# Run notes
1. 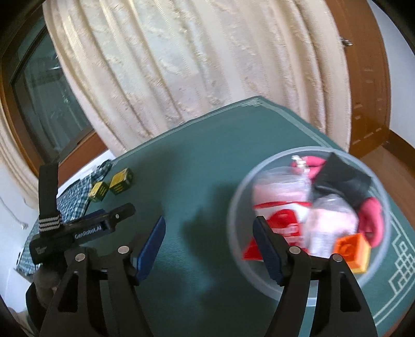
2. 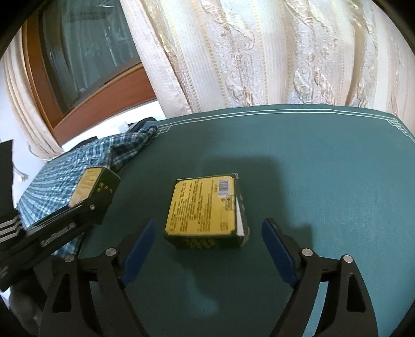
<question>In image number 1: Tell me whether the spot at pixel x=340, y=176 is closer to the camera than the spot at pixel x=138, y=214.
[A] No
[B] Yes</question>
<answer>[B] Yes</answer>
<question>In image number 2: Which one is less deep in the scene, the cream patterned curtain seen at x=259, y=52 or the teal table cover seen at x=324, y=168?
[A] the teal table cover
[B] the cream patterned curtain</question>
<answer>[A] the teal table cover</answer>
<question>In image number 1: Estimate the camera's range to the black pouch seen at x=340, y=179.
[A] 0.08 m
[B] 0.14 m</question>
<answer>[B] 0.14 m</answer>
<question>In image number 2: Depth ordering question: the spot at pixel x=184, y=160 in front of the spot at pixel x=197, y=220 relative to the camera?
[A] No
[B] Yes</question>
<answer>[A] No</answer>
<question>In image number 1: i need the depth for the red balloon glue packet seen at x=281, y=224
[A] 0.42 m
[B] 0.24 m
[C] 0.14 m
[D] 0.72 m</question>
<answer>[C] 0.14 m</answer>
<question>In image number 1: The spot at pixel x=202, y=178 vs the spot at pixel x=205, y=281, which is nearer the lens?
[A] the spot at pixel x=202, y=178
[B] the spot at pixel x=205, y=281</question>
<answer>[B] the spot at pixel x=205, y=281</answer>
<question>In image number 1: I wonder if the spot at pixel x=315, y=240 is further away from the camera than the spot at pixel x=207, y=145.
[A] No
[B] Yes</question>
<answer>[A] No</answer>
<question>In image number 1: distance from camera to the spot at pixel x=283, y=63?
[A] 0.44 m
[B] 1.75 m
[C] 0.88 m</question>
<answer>[A] 0.44 m</answer>
